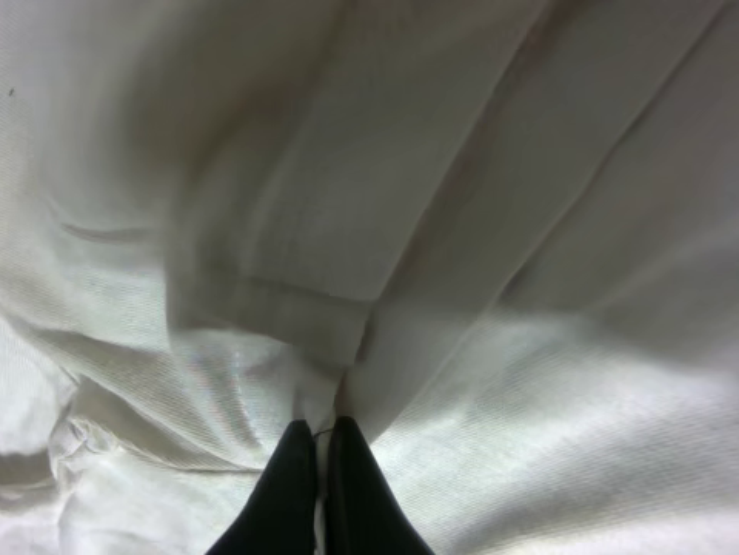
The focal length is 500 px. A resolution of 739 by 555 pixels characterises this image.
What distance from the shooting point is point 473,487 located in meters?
0.102

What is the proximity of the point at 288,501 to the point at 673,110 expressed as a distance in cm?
6.8

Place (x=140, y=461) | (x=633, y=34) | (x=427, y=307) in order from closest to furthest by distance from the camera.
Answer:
(x=633, y=34) < (x=427, y=307) < (x=140, y=461)

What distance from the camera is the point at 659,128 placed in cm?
6.5

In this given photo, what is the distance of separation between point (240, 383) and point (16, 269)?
5.4 centimetres

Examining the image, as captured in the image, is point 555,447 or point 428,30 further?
point 555,447

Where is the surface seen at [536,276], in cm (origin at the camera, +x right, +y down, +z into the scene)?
(2.5, 0.0, 7.8)

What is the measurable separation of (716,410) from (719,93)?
46 millimetres

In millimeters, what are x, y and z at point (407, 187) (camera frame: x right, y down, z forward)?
(6, -14, 76)

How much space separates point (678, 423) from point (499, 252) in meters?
0.039

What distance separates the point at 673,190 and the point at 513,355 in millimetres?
34

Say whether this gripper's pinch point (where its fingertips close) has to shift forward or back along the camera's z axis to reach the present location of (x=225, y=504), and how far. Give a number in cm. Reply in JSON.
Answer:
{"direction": "forward", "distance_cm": 3.6}

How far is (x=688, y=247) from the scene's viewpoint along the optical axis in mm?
70

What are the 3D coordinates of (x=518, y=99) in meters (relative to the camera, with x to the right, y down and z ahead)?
(0.020, -0.024, 0.068)

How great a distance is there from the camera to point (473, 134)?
0.072m

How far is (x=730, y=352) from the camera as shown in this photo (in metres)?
0.073

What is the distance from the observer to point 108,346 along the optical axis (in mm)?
106

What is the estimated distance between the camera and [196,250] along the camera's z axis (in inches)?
3.47

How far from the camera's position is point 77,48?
76mm

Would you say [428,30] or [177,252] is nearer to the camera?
[428,30]

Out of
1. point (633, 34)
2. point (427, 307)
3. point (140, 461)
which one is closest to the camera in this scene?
point (633, 34)

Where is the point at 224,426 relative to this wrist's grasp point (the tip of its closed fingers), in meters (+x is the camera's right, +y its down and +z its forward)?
(-0.023, -0.002, 0.012)

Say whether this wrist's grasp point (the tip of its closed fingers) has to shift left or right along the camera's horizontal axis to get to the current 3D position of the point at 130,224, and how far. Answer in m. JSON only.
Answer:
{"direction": "left", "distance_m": 0.036}

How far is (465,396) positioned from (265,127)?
0.191 ft

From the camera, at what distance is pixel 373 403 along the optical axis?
0.095 meters

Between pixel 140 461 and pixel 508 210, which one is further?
pixel 140 461

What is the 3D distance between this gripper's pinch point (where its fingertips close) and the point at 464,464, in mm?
28
